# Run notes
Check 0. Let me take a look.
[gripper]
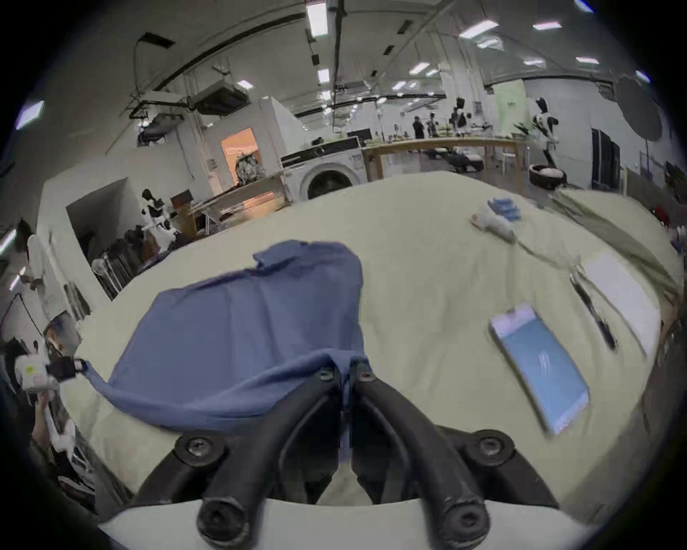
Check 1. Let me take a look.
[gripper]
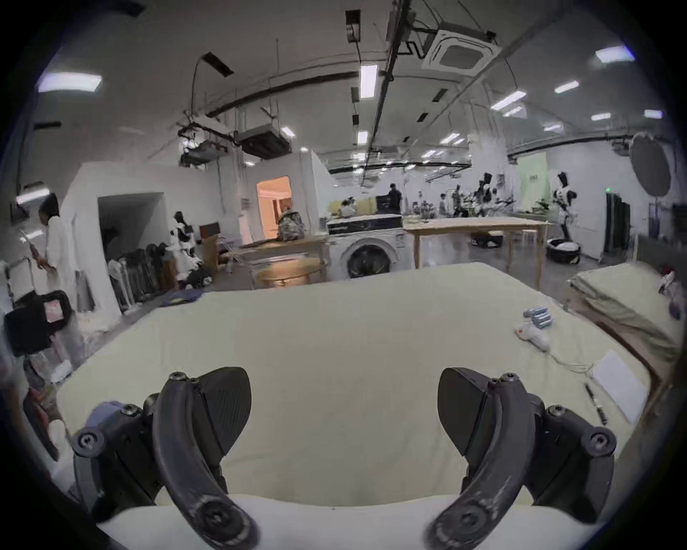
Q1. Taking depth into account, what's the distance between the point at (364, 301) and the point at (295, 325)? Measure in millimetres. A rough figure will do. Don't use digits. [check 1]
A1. two hundred eighty-five millimetres

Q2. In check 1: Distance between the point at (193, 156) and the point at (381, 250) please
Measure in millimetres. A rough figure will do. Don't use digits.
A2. six thousand ten millimetres

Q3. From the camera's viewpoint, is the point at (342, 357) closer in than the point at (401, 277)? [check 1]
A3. yep

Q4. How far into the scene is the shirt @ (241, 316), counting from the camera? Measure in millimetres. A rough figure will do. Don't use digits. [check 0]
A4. three hundred twenty-three millimetres

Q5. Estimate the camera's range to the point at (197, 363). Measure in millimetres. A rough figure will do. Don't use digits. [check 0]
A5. two hundred fifty-four millimetres

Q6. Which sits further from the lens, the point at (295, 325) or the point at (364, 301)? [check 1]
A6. the point at (364, 301)

